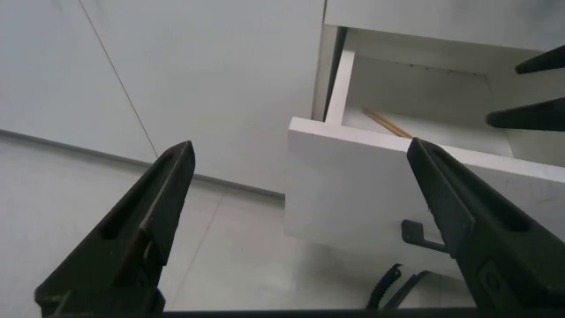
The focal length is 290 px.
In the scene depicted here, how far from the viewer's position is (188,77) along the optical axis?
470mm

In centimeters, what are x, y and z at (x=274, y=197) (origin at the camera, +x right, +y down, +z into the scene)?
(-1.6, 9.2, 75.4)

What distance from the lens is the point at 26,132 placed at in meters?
0.75

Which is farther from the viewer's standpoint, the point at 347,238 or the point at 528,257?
the point at 347,238

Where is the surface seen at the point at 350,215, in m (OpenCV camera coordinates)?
(0.077, 0.060, 0.320)

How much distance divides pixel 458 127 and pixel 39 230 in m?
0.97

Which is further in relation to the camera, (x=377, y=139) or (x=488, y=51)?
(x=488, y=51)

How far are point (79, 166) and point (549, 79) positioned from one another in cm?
106.9

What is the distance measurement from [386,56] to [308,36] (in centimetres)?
31.5

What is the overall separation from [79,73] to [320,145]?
514 mm

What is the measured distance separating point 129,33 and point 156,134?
0.732 feet

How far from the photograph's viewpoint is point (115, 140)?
26.22 inches

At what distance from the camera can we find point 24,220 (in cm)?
73.3

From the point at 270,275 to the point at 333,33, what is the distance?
0.51 metres

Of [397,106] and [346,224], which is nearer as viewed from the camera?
[346,224]

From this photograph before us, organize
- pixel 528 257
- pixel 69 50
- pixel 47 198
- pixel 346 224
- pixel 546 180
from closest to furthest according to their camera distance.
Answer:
pixel 528 257, pixel 546 180, pixel 346 224, pixel 69 50, pixel 47 198

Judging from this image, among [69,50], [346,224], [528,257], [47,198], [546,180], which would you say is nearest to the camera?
[528,257]

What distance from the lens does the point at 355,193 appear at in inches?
11.41

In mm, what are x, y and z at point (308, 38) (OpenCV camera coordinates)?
(35, -159, 370)

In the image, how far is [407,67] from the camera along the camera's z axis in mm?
603

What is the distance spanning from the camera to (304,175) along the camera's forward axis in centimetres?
29.0

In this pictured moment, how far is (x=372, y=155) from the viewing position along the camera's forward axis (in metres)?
0.25

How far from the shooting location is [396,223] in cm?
30.9
